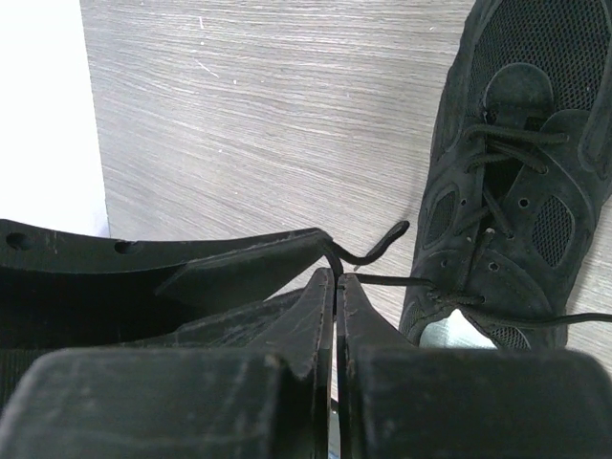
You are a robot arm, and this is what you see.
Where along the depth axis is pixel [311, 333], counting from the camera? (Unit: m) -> 0.086
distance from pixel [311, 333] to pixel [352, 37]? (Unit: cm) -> 26.5
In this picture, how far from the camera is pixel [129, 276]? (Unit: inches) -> 6.0
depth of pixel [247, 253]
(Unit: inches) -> 6.6
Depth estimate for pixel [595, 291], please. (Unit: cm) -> 23.0
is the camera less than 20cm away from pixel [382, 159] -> no
